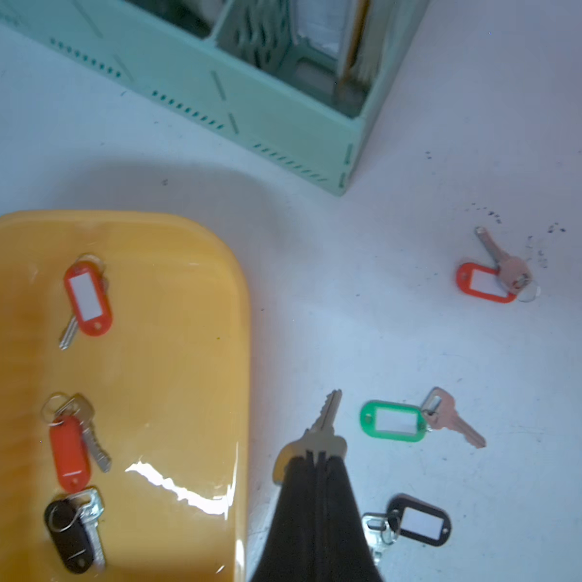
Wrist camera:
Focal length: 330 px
Query: What is the maximum extent of the green-tagged key at (392,421) in centimetres?
Result: Around 4.9 cm.
Query: What is the Euclidean distance between the red-tagged key at (72,459) and the green-tagged key at (392,421) in centimetres?
Result: Around 22.2 cm.
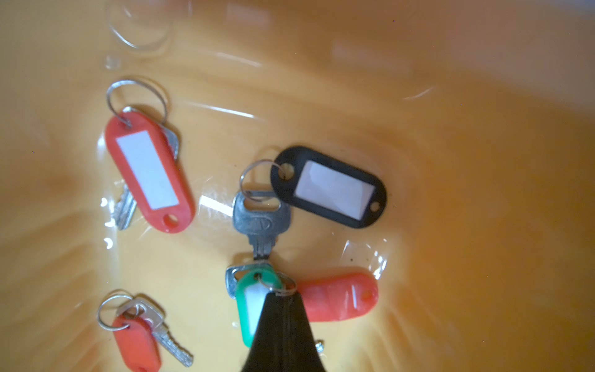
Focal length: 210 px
Query: What is the Euclidean distance between the red-tagged key at (139,150) and the silver key at (151,314) in centimetres?
Result: Around 8.7 cm.
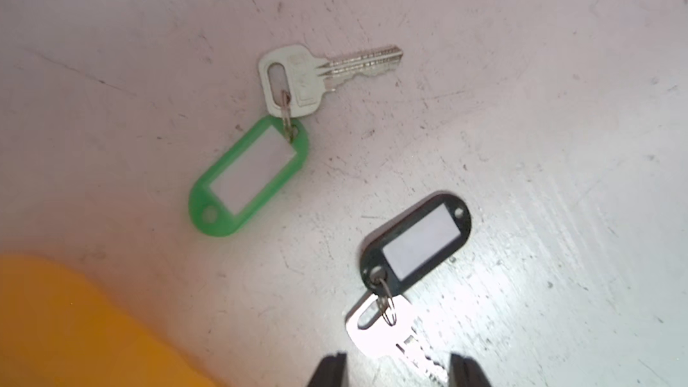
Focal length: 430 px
Query: What is the Euclidean distance between the silver key at (313,74) and the white label at (258,165) in centimetres?
Result: Around 3.6 cm.
